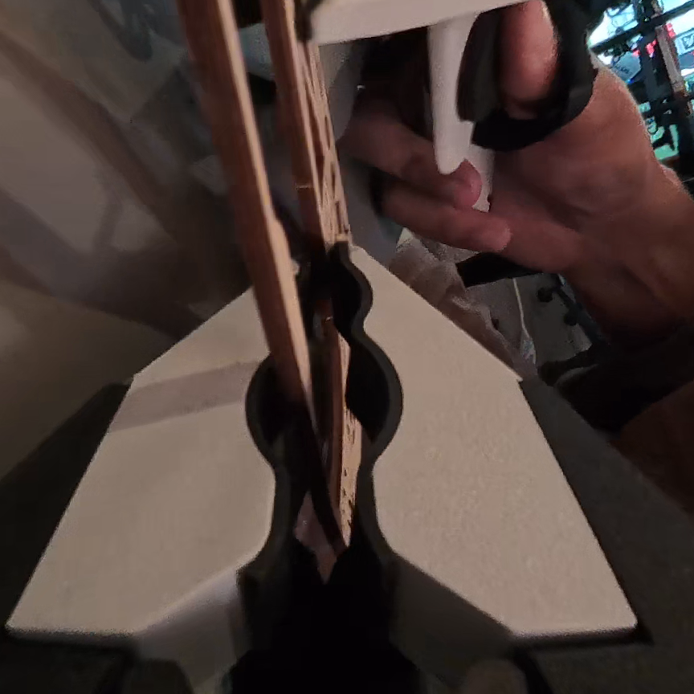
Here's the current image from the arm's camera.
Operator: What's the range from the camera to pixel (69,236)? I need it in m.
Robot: Around 0.127 m.
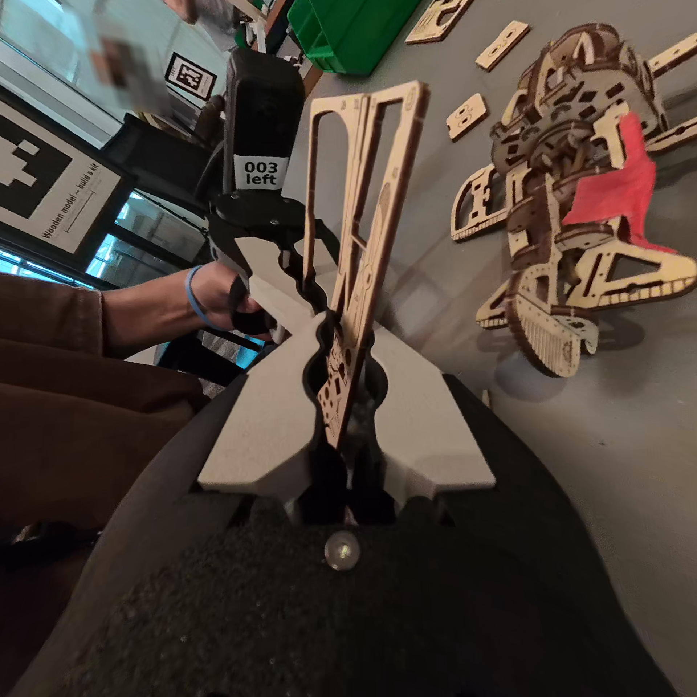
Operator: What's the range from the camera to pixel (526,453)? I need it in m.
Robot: Around 0.070 m.
